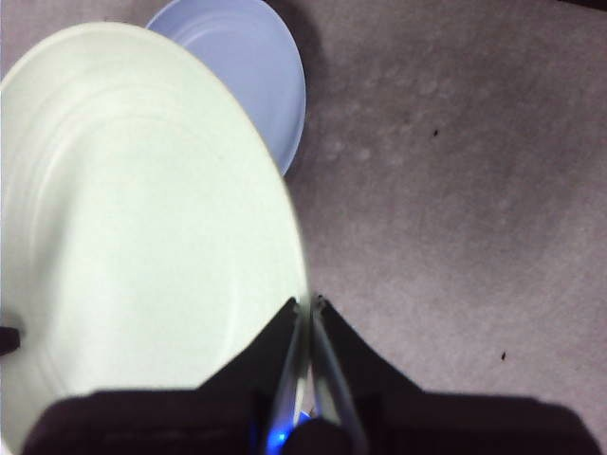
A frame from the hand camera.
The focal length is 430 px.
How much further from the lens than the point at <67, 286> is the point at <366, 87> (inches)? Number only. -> 6.0
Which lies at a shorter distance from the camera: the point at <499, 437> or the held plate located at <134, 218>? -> point at <499, 437>
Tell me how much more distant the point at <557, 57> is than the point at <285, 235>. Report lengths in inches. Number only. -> 5.7
